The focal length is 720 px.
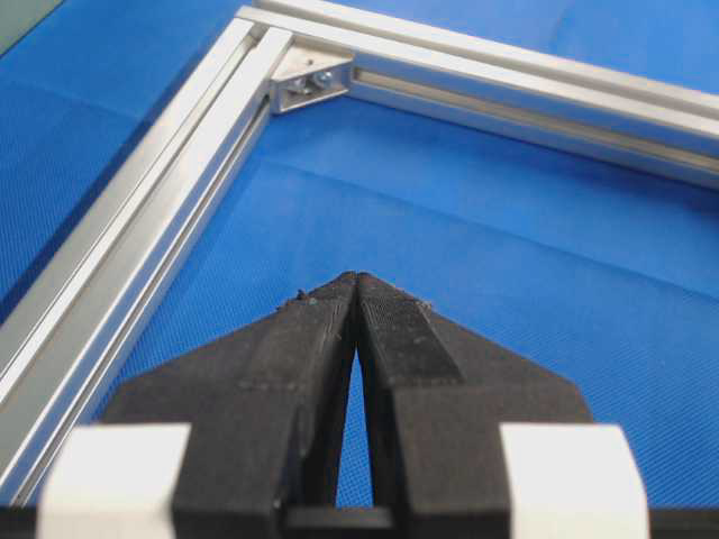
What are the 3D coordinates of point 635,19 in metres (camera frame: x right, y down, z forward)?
(0.165, -0.140, 0.406)

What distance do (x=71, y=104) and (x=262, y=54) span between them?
0.092 meters

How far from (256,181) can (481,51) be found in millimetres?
119

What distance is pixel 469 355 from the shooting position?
0.293ft

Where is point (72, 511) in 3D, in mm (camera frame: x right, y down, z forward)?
(-24, 22, 62)

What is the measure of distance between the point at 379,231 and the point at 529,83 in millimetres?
96

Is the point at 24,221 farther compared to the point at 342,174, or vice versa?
the point at 342,174

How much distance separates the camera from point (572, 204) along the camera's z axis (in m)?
0.310

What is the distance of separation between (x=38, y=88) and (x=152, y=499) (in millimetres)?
319

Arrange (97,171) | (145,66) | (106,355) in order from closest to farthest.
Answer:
1. (106,355)
2. (97,171)
3. (145,66)

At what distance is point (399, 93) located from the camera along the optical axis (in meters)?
0.333

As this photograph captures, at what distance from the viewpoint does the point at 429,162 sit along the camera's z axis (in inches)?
12.61

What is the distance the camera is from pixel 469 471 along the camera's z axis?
0.065 metres

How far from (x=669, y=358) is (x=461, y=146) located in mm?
128

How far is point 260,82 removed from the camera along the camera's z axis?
0.309 metres

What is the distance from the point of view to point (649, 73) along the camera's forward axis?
0.374 metres

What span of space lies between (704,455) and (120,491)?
0.232 metres

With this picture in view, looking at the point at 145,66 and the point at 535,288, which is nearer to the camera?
the point at 535,288

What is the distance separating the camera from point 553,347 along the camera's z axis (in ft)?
0.865

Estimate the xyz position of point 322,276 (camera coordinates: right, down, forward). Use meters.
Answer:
(-0.009, 0.005, 0.277)

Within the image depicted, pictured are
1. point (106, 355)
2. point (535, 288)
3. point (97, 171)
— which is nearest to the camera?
point (106, 355)

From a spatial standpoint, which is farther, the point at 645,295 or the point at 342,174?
the point at 342,174

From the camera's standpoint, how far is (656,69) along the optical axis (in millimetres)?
377
